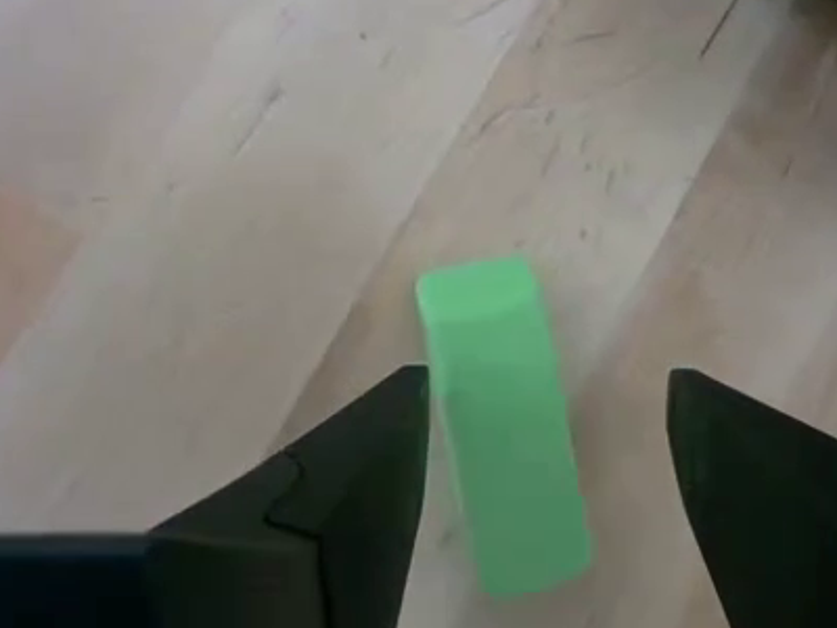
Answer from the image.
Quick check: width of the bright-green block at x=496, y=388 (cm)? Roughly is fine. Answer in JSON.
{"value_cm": 2}

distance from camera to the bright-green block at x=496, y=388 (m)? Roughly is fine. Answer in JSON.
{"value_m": 0.12}

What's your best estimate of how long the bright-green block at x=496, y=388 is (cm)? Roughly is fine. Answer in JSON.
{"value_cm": 6}

